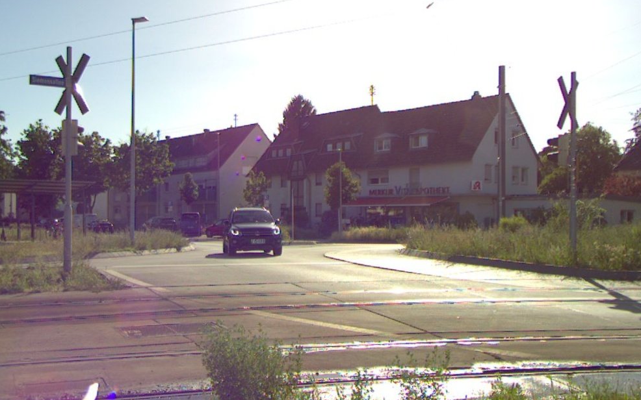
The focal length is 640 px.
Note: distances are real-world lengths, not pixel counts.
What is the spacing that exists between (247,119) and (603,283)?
216 feet

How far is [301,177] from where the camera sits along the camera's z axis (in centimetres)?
6200

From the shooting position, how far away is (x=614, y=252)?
15756 millimetres

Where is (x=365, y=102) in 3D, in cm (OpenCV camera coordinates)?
(408, -917, 6416)

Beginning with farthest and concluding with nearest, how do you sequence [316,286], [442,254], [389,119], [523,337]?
1. [389,119]
2. [442,254]
3. [316,286]
4. [523,337]

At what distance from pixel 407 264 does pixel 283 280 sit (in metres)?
4.18

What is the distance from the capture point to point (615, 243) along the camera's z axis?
15813 millimetres

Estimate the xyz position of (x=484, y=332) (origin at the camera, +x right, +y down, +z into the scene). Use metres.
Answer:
(1.94, 1.54, 8.18)

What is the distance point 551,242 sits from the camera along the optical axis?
16.6 meters

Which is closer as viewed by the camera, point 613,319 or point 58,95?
point 613,319

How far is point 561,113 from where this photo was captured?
16.9m

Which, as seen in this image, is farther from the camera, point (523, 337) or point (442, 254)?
point (442, 254)

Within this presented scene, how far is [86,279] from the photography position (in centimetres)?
1157

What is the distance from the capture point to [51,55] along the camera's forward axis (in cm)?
1284

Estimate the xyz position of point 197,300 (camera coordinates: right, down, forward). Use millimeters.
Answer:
(-1964, 1531, 9993)

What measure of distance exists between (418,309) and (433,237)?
8677mm

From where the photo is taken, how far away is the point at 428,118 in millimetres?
56111

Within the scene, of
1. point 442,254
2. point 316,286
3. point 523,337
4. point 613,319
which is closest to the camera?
point 523,337

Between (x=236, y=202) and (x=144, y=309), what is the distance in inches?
2591

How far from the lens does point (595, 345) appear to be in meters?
7.64

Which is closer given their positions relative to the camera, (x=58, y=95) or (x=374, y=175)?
(x=58, y=95)

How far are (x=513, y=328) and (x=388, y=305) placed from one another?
210cm

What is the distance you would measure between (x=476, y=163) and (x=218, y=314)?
1748 inches
